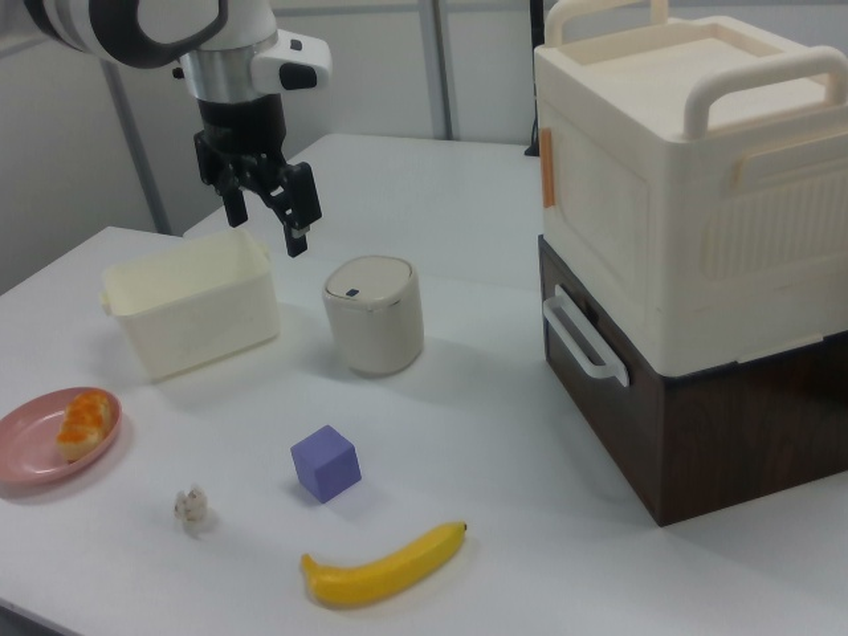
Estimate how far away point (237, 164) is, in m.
0.785
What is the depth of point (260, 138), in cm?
73.7
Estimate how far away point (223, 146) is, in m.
0.739
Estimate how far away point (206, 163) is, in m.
0.822
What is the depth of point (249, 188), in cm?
79.6
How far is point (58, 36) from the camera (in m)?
0.630
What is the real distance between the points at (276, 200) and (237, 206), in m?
0.095
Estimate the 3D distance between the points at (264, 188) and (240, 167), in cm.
3.7
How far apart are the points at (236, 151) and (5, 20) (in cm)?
20.6
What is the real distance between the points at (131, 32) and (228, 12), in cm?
9.6
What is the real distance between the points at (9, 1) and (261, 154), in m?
0.230
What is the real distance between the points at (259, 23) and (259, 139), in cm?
10.4
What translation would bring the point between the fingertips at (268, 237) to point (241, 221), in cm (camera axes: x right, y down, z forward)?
-3.3, -1.9, 2.3
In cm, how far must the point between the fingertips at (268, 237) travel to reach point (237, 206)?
5.0
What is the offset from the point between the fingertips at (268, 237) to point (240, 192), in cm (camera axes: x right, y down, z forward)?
-3.0, -4.8, 0.5
